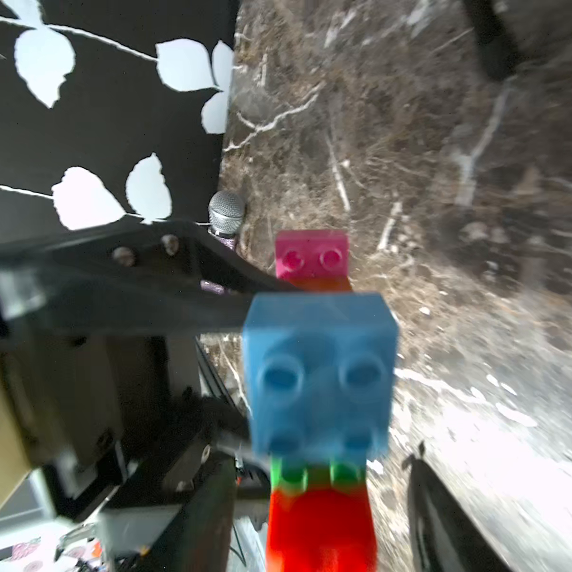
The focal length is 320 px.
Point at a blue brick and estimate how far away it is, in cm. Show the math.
Position in the image: (317, 340)
Endpoints: (245, 376), (393, 379)
Size in pixels = sqrt((393 - 245)^2 + (379 - 376)^2) = 148 px
Physical size: about 3.3 cm
Depth = focal length * physical size / size in pixels = 320 * 3.3 / 148 = 7.1 cm
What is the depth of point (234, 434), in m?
0.154
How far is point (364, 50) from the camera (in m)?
0.283
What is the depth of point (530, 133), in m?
0.178
